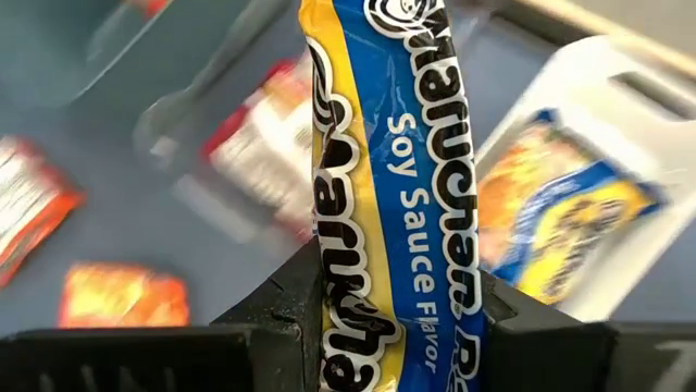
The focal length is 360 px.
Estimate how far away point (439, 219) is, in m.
0.07
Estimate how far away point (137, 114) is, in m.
0.33
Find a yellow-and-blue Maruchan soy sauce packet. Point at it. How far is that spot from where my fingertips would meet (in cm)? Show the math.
Where the fingertips would meet: pixel (380, 256), depth ≈ 10.9 cm
Yellow-and-blue Maruchan soy sauce packet: pixel (383, 163), depth ≈ 7.0 cm
Ahead = object depth − fingertip depth = 7.0 − 10.9 = -3.9 cm
Right of the fingertips ≈ -0.3 cm
Down from the fingertips ≈ -2.5 cm
Total distance = √(ahead² + right² + down²) = √((-3.9)² + (-0.3)² + (-2.5)²) = 4.6 cm
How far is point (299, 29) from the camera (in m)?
0.37
